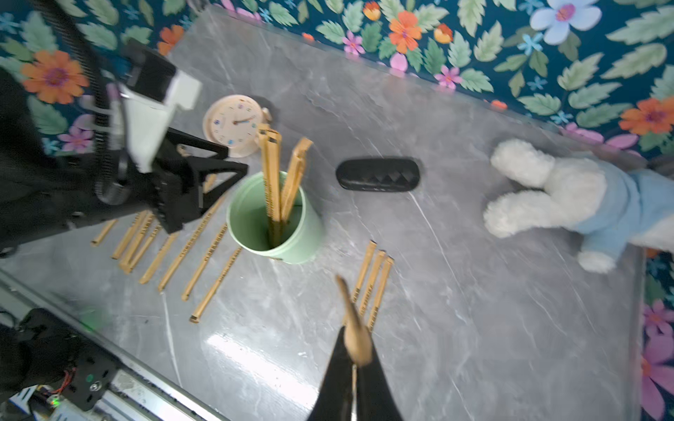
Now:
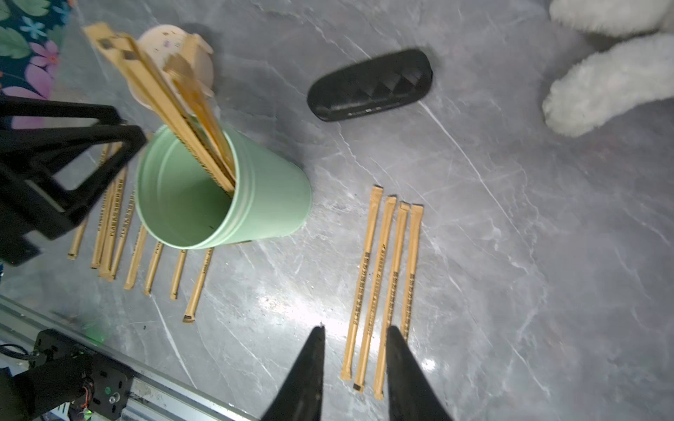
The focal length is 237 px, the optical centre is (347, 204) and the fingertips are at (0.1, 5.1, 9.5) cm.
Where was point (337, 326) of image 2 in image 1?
[324, 345]
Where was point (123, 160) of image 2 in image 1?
[233, 183]
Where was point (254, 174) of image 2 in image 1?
[308, 216]
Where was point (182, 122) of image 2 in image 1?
[276, 174]
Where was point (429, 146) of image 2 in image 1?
[411, 222]
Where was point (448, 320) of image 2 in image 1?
[409, 352]
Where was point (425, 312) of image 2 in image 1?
[393, 343]
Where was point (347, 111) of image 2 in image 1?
[361, 186]
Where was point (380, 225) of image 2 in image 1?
[370, 270]
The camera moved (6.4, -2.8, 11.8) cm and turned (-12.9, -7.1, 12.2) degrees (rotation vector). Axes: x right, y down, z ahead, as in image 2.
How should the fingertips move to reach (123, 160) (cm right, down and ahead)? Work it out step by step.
In image 1: (233, 183)
Lens distortion: small
Without the rotation = (233, 183) rotated by (12.9, 7.1, -12.2) degrees = (257, 152)
Disparity in x = 257 − 123 = 134 px
Pixels from centre = 257 − 347 = -90 px
Depth = (focal length × move right − pixels from centre × move ahead) ÷ disparity = (237 × 6.4 − (-90) × 11.8) ÷ 134 = (1516.8 − (-1062)) ÷ 134 = 2578.8 ÷ 134 = 19.2 cm
Right of the camera ≈ -18.3 cm
Down from the camera ≈ -3.4 cm
Offset = (right, down, depth) − fingertips = (-18.3, -3.4, 19.2) − (0.1, 5.1, 9.5) = (-18.4, -8.5, 9.7) cm
If I closed now, would that point be between the fingertips? no
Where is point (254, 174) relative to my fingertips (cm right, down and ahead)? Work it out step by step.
In image 1: (308, 216)
Lens distortion: small
Without the rotation = (308, 216) rotated by (12.9, 7.1, -12.2) degrees = (335, 168)
Disparity in x = 335 − 254 = 81 px
Pixels from centre = 335 − 347 = -12 px
Depth = (focal length × move right − pixels from centre × move ahead) ÷ disparity = (237 × 6.4 − (-12) × 11.8) ÷ 81 = (1516.8 − (-141.6)) ÷ 81 = 1658.4 ÷ 81 = 20.5 cm
Right of the camera = (x − centre x) × depth ÷ focal length = (254 − 347) × 20.5 ÷ 237 = -8.0 cm
Down from the camera = (y − centre y) × depth ÷ focal length = (174 − 204) × 20.5 ÷ 237 = -2.6 cm
Offset = (right, down, depth) − fingertips = (-8.0, -2.6, 20.5) − (0.1, 5.1, 9.5) = (-8.1, -7.7, 11.0) cm
If I closed now, would that point be between the fingertips? no
